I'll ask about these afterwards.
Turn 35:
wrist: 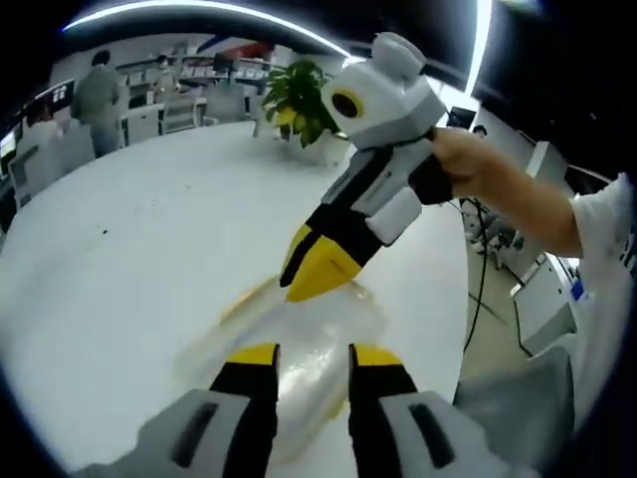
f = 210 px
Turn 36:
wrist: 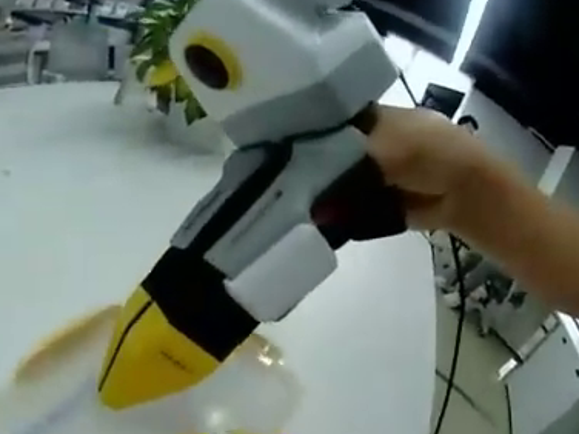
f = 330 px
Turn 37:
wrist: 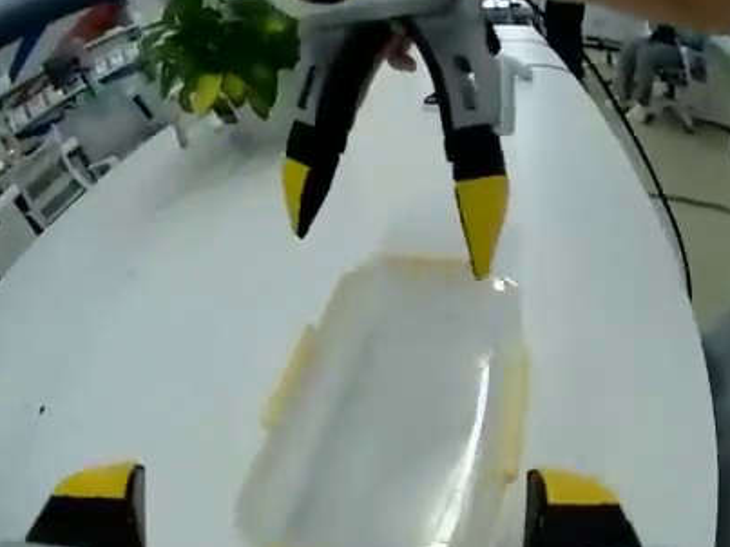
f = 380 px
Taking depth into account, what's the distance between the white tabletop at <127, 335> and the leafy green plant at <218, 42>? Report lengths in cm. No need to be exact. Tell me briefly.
44 cm
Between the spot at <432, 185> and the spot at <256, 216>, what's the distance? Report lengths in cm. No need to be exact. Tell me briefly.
The distance is about 21 cm.
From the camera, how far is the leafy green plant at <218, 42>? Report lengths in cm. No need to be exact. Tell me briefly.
Looks like 47 cm.
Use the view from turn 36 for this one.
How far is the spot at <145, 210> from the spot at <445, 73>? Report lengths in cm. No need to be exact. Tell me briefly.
roughly 496 cm
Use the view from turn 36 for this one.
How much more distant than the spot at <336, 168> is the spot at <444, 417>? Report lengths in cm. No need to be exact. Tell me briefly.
I'd say 130 cm.
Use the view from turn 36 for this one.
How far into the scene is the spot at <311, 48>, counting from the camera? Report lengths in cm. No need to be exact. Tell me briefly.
The depth is 9 cm.
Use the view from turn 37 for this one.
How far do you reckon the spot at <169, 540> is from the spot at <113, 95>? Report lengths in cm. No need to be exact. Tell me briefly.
Straight line: 281 cm.
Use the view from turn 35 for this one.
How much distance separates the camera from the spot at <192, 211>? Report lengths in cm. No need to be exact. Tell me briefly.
That's 33 cm.
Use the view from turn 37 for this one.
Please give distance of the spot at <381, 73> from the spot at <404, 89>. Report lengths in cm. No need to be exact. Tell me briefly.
Best guess: 20 cm.
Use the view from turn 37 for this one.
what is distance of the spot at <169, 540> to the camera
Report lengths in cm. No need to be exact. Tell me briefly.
The spot at <169, 540> sits about 18 cm away.
